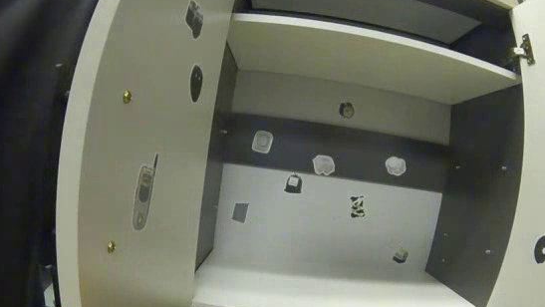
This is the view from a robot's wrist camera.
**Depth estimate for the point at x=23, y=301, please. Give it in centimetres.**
It's 53.0 centimetres away.

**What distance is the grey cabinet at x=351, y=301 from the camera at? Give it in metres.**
Approximately 0.415 metres.

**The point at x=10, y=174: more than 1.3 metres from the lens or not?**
Nope.

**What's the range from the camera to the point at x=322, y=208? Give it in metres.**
Somewhere near 0.662 metres.

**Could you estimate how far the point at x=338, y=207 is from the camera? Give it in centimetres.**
About 66.0 centimetres from the camera.

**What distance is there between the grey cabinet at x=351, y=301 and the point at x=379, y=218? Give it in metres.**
Roughly 0.278 metres in a straight line.

